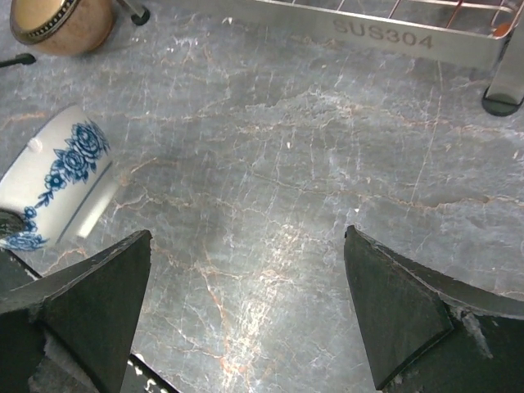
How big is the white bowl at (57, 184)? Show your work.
True size ≈ 9.9 cm
Opposite edges: (13, 250), (100, 130)
Apparent size = √((100 - 13)² + (250 - 130)²) = 148 px
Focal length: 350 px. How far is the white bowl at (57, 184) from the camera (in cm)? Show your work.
Depth = focal length · true size / apparent size = 350 · 9.9 / 148 = 23.4 cm
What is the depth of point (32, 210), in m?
0.214
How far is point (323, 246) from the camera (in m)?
0.267
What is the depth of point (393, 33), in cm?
21.2
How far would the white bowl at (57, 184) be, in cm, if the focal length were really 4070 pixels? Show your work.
Depth = focal length · true size / apparent size = 4070 · 9.9 / 148 = 272.2 cm
